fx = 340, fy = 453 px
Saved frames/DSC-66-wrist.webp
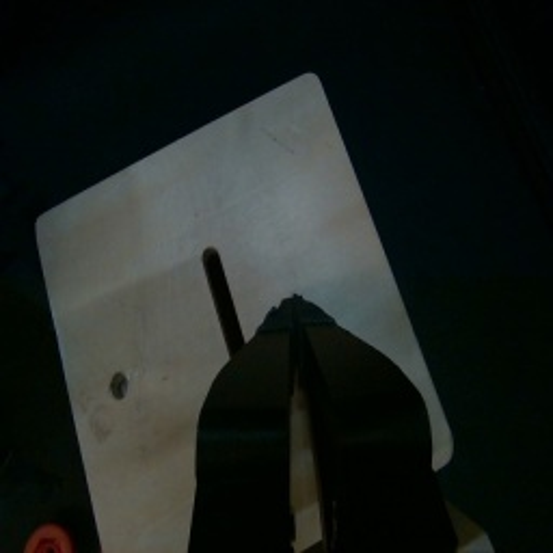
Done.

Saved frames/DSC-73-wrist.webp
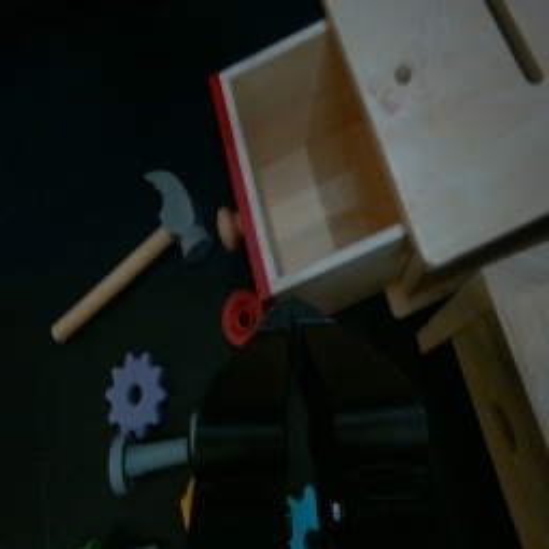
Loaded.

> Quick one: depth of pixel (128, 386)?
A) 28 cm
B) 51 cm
A) 28 cm
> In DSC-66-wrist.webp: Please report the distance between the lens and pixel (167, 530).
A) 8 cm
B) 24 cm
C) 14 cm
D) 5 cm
C) 14 cm
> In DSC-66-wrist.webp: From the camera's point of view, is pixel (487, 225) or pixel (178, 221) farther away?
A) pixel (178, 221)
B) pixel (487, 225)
B) pixel (487, 225)
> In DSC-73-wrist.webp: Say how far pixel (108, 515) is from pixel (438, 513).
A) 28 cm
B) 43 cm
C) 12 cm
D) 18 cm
A) 28 cm
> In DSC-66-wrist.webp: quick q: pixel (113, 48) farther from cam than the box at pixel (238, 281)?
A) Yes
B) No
A) Yes
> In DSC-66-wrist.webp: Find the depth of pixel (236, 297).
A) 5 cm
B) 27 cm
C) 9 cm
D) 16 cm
D) 16 cm
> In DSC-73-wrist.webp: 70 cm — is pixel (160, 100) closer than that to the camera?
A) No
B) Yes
B) Yes
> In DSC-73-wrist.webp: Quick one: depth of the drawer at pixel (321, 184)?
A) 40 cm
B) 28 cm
B) 28 cm
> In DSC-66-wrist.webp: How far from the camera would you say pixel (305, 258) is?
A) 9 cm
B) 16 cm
B) 16 cm
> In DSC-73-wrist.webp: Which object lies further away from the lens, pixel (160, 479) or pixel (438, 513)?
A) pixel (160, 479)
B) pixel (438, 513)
A) pixel (160, 479)
